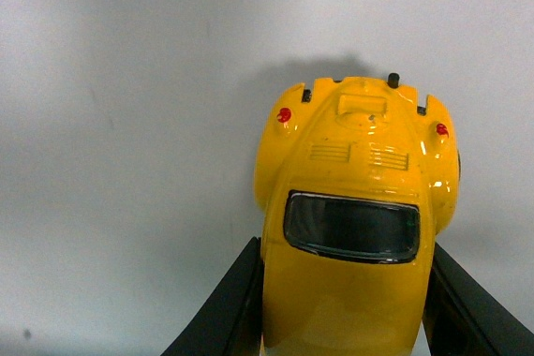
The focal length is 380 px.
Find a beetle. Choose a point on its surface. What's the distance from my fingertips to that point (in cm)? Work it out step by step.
Where the fingertips would meet: at (332, 239), depth ≈ 10.2 cm
Beetle: at (351, 213), depth ≈ 7.1 cm
Ahead = object depth - fingertip depth = 7.1 - 10.2 = -3.1 cm
Right of the fingertips ≈ 0.1 cm
Down from the fingertips ≈ -1.1 cm
Distance = sqrt(ahead^2 + right^2 + down^2) = sqrt((-3.1)^2 + 0.1^2 + (-1.1)^2) = 3.3 cm
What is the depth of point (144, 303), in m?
0.17
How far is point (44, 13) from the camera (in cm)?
10.9
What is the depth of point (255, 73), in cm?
10.6
